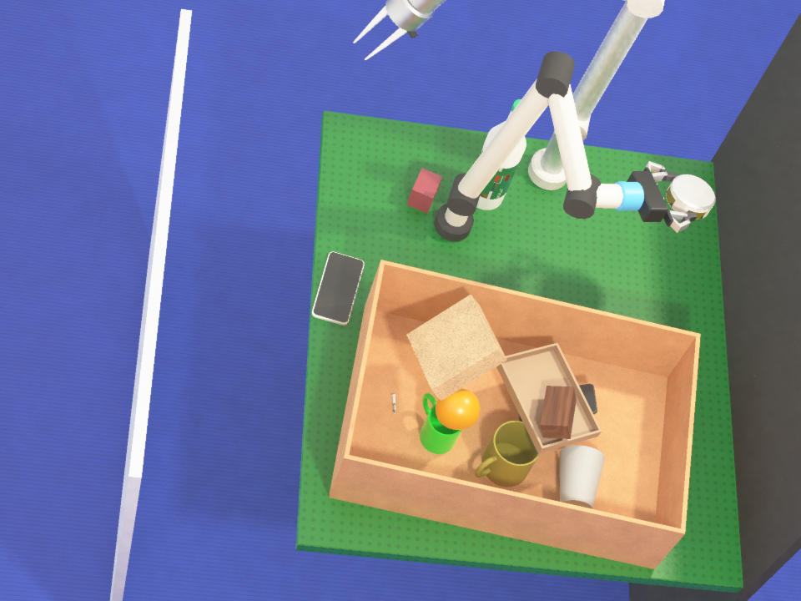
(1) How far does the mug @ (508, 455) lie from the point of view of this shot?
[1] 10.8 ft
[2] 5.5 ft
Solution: 1
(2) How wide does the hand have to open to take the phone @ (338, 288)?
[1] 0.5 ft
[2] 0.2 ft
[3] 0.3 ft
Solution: 2
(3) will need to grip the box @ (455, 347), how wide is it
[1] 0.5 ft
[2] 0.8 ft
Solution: 1
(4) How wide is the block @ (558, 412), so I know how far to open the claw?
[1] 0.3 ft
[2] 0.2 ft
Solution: 2
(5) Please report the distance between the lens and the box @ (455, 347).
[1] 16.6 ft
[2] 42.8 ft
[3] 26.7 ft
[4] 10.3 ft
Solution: 4
